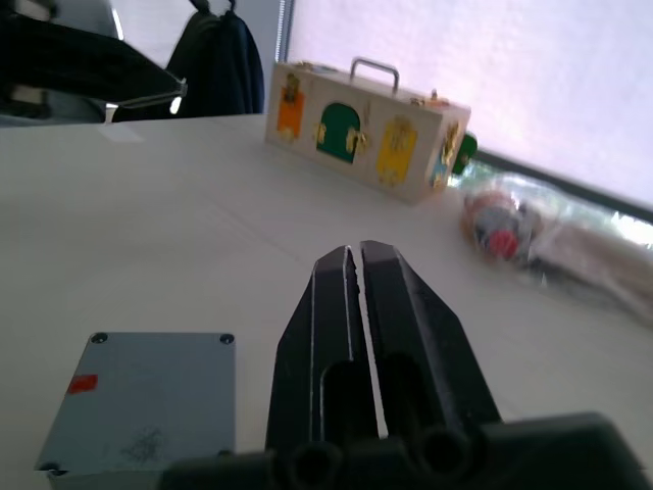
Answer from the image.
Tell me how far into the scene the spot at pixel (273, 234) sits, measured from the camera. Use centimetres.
Estimated at 42.1 centimetres.
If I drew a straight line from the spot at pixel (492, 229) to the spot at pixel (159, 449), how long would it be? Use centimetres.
roughly 40.1 centimetres
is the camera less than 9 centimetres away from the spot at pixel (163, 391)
no
